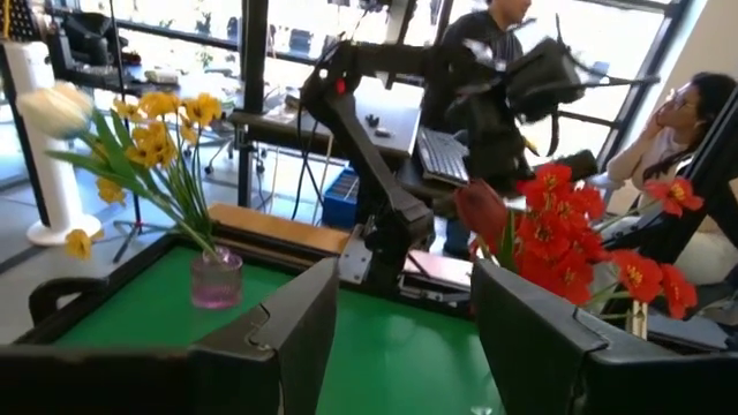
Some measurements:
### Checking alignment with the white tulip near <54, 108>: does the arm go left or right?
left

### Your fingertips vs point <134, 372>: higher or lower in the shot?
higher

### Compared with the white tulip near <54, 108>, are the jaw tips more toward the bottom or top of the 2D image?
bottom

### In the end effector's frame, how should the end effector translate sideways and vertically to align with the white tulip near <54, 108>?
left: 11.1 inches, up: 1.2 inches

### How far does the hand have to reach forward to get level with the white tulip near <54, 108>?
approx. 8.9 inches

